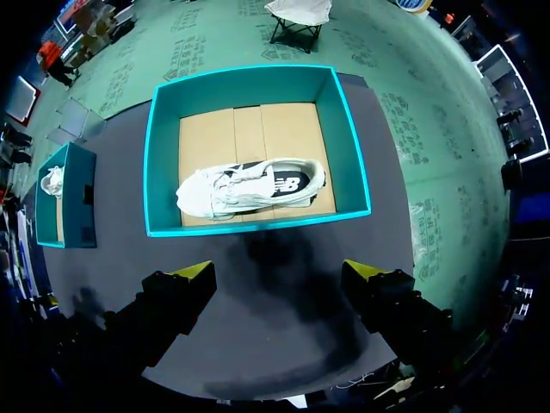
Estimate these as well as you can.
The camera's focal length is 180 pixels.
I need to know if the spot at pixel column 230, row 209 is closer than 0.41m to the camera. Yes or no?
yes
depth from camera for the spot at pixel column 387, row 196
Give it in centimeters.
Somewhere near 42.0cm.
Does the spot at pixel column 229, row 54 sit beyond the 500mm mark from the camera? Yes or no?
yes
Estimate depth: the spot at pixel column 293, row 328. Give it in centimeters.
About 37.9cm.
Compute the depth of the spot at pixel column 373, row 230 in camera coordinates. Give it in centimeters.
Depth: 41.0cm.
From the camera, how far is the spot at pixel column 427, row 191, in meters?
Approximately 1.273m.
